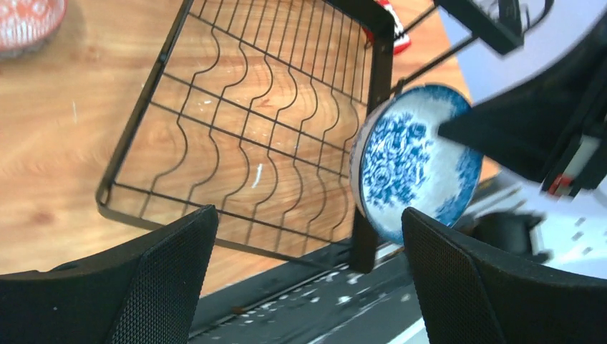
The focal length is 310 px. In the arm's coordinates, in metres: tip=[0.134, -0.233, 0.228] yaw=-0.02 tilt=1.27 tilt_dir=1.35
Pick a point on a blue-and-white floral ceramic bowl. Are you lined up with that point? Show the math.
Blue-and-white floral ceramic bowl: at (414, 170)
Spot straight below the gripper: (199, 249)
Gap right in the picture ≈ 0.132 m
Gap up in the picture ≈ 0.063 m
Picture right, in the arm's axes = (cos(yaw), sin(yaw)) = (cos(-0.02), sin(-0.02)) = (1.000, -0.020)
Picture up, in the arm's axes = (-sin(yaw), cos(yaw)) = (0.020, 1.000)
Move = gap right × picture right + gap up × picture up = 0.132 × (1.000, -0.020) + 0.063 × (0.020, 1.000) = (0.133, 0.060) m
New position = tip + move = (0.134, -0.233) + (0.133, 0.060) = (0.267, -0.173) m
Distance to move = √(0.133² + 0.060²) = 0.146 m
Lined up (within 0.02 m)? 0.146 ≥ 0.02, so no
